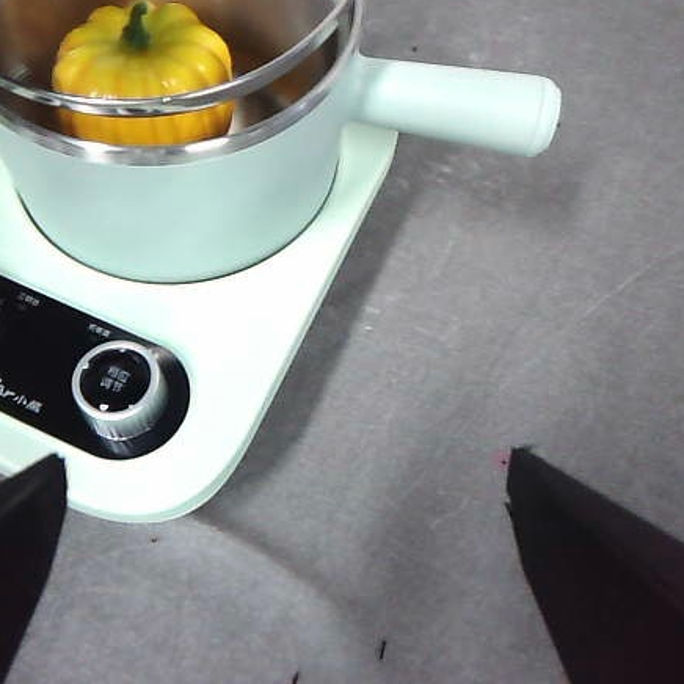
the yellow-orange pumpkin near <143, 68> distance from viewpoint:
30.3 cm
the steamer near <181, 198> distance from viewpoint:
25.8 cm
shift to point the jaws at the steamer near <181, 198>:
left 3.9 cm; up 1.5 cm
the yellow-orange pumpkin near <143, 68> alignment move from the tool axis:
left 6.1 cm; up 5.7 cm
